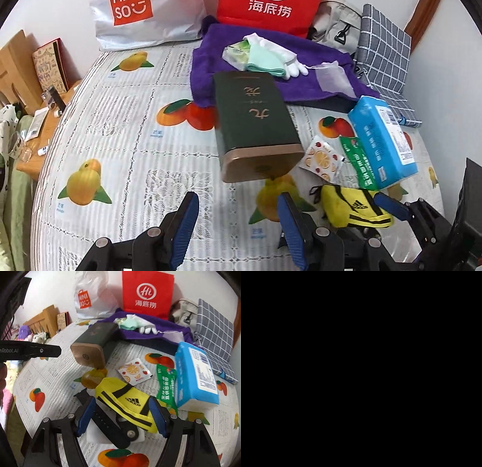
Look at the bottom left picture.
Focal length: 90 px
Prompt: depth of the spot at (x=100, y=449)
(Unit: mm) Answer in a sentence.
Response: The spot at (x=100, y=449) lies at roughly 111 mm from the camera.

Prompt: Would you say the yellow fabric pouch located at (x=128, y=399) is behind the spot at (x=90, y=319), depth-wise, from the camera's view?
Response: Nope.

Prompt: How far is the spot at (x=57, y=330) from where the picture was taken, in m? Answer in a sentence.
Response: The spot at (x=57, y=330) has a depth from the camera of 0.690 m.

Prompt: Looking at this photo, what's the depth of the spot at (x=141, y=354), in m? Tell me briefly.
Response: The spot at (x=141, y=354) is at a depth of 0.240 m.

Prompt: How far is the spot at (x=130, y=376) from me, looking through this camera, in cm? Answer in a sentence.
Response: From the lens, the spot at (x=130, y=376) is about 19.8 cm away.

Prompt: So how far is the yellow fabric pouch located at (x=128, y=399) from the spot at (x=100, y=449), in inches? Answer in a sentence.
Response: Between the yellow fabric pouch located at (x=128, y=399) and the spot at (x=100, y=449), the distance is 3.9 in.

